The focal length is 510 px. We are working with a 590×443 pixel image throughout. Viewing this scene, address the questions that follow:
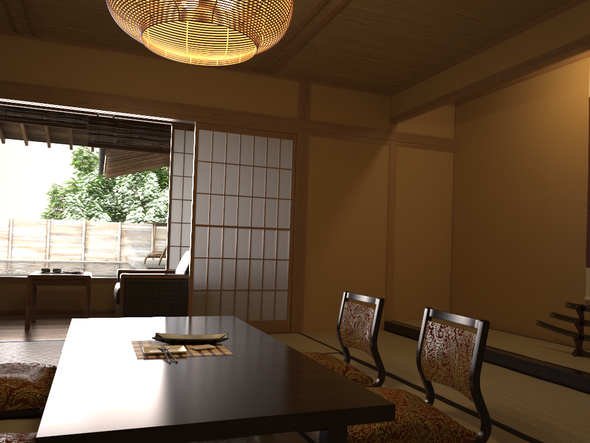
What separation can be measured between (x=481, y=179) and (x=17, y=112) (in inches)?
200

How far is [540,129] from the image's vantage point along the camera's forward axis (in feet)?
15.1

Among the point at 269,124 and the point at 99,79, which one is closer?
the point at 99,79

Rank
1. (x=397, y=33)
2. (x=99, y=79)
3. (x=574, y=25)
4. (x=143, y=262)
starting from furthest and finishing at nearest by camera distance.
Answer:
1. (x=143, y=262)
2. (x=99, y=79)
3. (x=397, y=33)
4. (x=574, y=25)

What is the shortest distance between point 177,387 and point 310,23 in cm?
302

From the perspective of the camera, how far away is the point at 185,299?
494 centimetres

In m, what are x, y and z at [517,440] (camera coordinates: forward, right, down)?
(2.28, 0.99, 0.93)

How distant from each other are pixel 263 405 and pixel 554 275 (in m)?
3.69

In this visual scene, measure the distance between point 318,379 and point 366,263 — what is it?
11.5 feet

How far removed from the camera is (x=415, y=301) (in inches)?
216

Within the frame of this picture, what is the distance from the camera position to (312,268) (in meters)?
5.05

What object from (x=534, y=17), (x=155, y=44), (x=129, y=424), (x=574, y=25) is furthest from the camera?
(x=534, y=17)

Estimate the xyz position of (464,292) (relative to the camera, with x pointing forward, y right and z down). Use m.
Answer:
(5.44, 1.80, 0.64)

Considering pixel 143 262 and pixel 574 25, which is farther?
pixel 143 262

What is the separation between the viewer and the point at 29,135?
7126 millimetres

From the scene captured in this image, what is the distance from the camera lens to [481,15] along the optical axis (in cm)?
359

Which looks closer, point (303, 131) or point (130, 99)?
point (130, 99)

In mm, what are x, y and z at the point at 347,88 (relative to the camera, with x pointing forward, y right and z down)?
(5214, 532, -1460)

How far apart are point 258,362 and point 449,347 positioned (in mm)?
932

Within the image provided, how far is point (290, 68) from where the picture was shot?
4.81 m

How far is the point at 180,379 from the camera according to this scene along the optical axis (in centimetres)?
177

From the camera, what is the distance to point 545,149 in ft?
14.8

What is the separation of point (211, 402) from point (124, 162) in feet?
27.5
